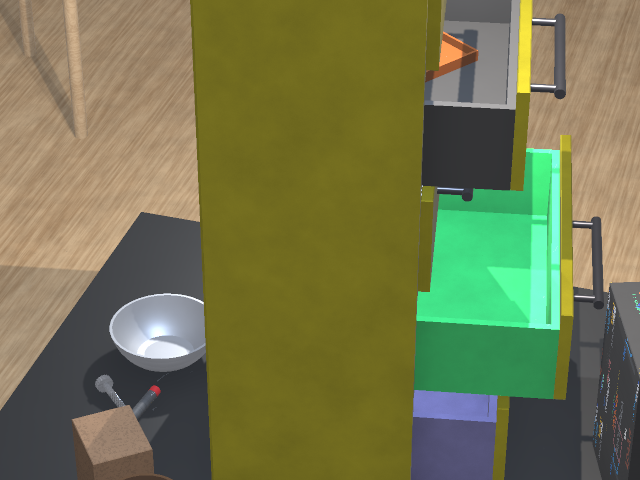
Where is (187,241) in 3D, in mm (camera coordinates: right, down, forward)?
(-166, 2, 2295)

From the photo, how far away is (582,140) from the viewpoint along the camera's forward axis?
3.716 m

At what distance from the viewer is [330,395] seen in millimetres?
1824

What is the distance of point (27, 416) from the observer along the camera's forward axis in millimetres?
2012

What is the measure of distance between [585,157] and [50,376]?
1.825 meters

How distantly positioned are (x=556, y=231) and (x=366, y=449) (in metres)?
0.304

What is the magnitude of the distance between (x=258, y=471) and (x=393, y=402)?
172 millimetres

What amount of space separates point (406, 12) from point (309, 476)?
0.544 meters

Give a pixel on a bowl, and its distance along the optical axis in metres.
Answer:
[160, 331], 2.127 metres

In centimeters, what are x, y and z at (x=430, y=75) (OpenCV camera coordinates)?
(11.2, -16.7, 185.6)

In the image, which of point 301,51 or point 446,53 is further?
point 446,53

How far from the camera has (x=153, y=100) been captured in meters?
3.852

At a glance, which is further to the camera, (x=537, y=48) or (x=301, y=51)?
(x=537, y=48)

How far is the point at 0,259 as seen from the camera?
3366 millimetres

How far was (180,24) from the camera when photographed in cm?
413.8

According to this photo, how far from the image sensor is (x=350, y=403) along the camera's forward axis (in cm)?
182.7

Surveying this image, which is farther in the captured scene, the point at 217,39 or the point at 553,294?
the point at 553,294

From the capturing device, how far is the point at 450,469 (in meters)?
1.889
